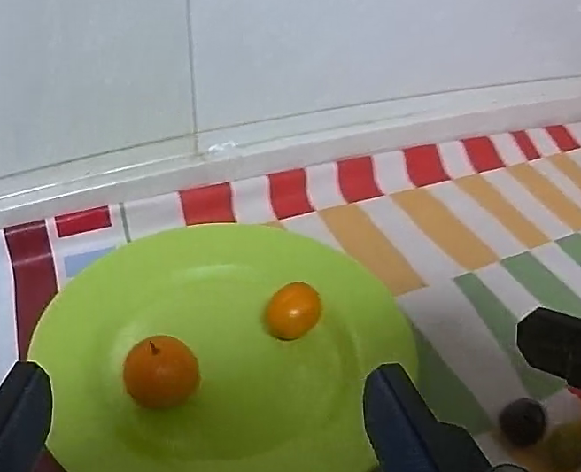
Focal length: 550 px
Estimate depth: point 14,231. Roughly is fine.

about 36 centimeters

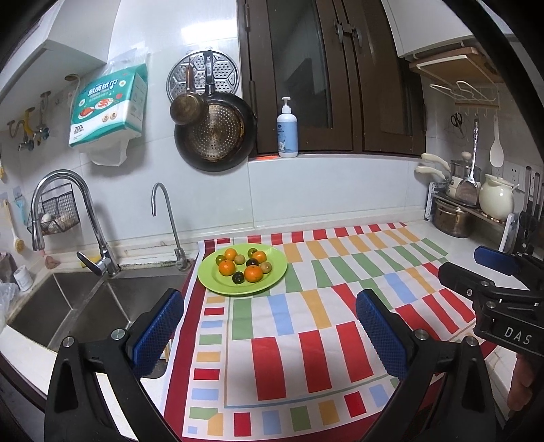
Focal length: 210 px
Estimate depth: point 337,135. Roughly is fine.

about 63 centimeters

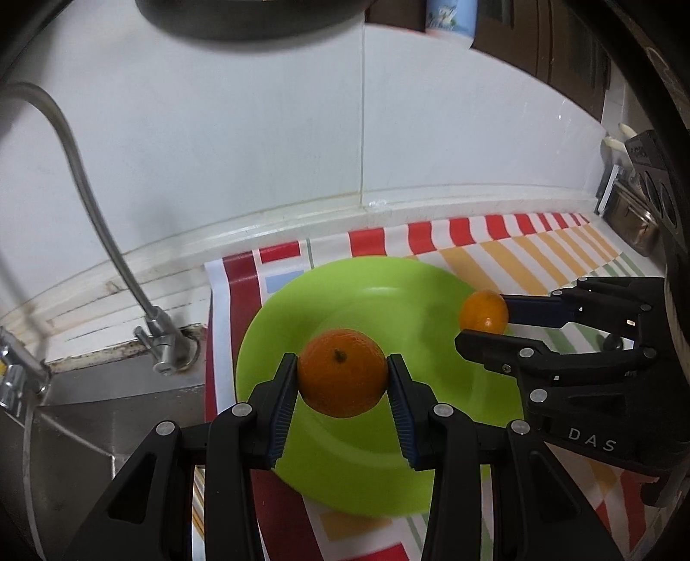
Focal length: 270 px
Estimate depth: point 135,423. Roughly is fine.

about 17 centimeters

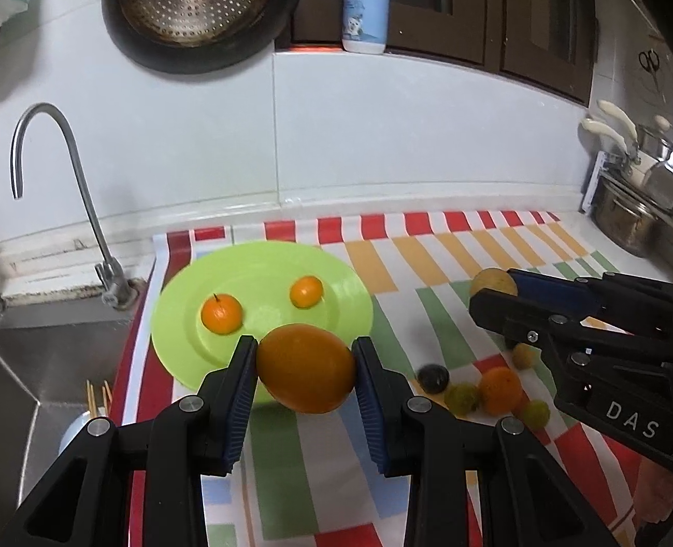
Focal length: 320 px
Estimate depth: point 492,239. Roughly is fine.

about 47 centimeters

